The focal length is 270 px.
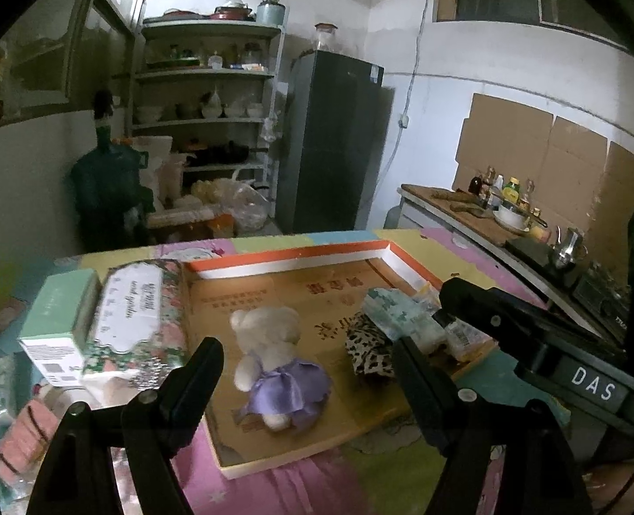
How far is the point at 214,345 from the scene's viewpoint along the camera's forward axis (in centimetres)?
10.1

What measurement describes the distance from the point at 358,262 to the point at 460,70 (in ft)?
5.576

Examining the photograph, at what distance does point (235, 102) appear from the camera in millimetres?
1590

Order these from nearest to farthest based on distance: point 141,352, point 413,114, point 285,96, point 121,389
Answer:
point 121,389
point 141,352
point 413,114
point 285,96

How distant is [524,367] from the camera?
0.067 metres

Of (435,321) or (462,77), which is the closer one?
(435,321)

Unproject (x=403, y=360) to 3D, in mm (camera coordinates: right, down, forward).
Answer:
(34, 40, 98)

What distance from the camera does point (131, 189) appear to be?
735 mm

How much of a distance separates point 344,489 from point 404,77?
2270 mm

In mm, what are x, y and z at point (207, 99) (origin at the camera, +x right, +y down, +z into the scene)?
(-757, -1123, 1561)

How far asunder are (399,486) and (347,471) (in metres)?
0.041

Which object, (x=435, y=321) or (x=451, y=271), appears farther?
(x=451, y=271)

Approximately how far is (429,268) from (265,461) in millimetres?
376

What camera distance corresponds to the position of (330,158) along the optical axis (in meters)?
1.875

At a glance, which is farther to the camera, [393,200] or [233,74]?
[393,200]

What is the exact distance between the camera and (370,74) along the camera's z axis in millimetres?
1557

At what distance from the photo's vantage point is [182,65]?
1.253 metres

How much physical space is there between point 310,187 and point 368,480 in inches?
75.12

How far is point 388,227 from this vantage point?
1.614 metres

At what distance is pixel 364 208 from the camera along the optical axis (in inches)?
91.56

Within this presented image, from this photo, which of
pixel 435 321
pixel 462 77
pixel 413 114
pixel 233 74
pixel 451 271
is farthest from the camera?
pixel 413 114

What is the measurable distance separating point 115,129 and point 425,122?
1957 mm

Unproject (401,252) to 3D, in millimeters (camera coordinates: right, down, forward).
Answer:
(123, -8, 384)
